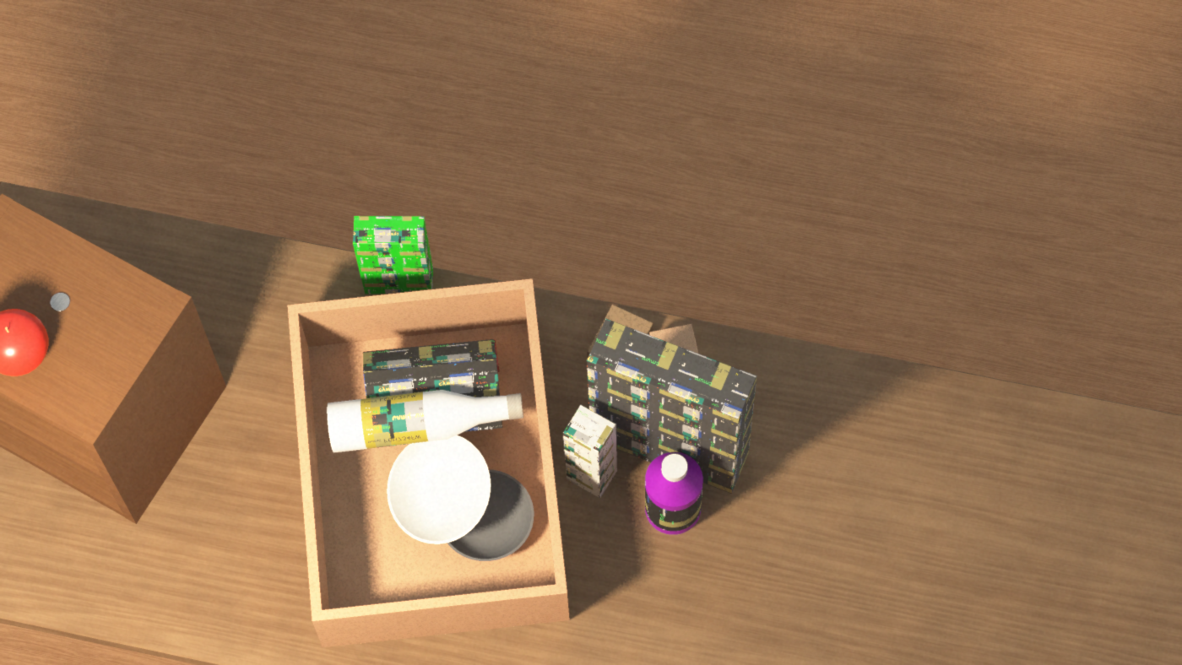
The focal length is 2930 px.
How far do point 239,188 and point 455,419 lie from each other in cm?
121.4

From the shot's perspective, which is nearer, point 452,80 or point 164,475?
point 164,475

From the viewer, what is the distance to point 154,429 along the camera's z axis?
3.485m

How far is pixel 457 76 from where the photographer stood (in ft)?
15.285

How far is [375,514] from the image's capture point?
3595 mm

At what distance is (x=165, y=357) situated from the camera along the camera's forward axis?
339.7cm

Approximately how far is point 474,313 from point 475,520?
27.4 centimetres

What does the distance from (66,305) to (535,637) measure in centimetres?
69.0

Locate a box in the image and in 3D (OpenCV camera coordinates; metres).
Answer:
[590, 451], at (-0.001, 0.140, 3.448)

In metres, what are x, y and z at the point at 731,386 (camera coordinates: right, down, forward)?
(0.161, 0.062, 3.351)

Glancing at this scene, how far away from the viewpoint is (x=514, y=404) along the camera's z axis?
11.491ft

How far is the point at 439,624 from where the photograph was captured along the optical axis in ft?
11.479

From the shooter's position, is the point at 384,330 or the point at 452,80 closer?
the point at 384,330

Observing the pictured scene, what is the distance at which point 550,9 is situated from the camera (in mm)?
4699

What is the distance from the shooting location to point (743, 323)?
4.501 metres

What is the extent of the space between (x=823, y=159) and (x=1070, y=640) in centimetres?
126.7

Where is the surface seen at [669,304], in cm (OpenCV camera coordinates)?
(12.2, -4.4, 451.4)
